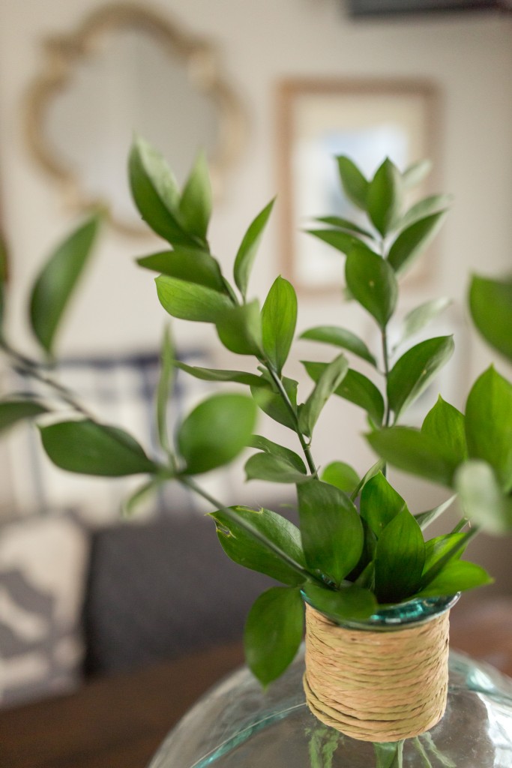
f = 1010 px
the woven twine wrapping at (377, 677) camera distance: 0.655 m.
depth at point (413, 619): 0.647 m.
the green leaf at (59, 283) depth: 0.490 m.
